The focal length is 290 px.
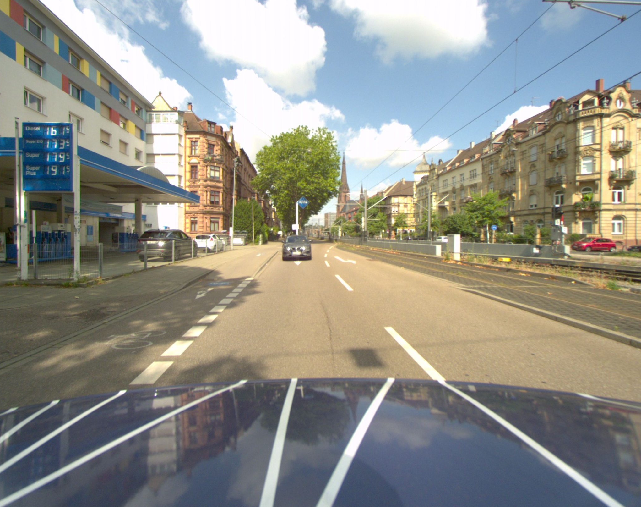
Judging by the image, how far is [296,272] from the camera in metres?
12.4

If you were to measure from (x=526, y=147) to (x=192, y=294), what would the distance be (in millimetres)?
54736

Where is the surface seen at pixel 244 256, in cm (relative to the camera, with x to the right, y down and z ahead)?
(-552, 16, 1998)

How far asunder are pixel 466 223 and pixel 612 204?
59.8 ft

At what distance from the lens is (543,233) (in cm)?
3856

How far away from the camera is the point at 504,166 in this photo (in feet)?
167

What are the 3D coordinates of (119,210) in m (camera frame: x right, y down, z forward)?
(-14.52, -3.05, 19.04)

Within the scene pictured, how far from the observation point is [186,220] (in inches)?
1484

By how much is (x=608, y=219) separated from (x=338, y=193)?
115ft

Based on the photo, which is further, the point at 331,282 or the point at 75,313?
the point at 331,282

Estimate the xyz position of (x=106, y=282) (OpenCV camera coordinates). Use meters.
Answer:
(-6.56, 0.87, 8.20)

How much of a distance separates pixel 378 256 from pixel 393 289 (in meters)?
12.0

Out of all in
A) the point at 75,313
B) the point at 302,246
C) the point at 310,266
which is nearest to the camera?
the point at 75,313

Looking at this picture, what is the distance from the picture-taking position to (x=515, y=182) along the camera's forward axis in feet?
162

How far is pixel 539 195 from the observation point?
146 feet

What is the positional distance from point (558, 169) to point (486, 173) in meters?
14.7

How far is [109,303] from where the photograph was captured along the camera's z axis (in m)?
6.54

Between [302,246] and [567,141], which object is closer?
[302,246]

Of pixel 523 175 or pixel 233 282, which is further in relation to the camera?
pixel 523 175

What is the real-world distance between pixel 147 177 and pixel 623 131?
5273 centimetres

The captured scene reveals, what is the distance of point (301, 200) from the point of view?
152 ft

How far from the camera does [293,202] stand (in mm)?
54709

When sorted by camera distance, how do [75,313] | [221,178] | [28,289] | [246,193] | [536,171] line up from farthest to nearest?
[246,193] → [536,171] → [221,178] → [28,289] → [75,313]
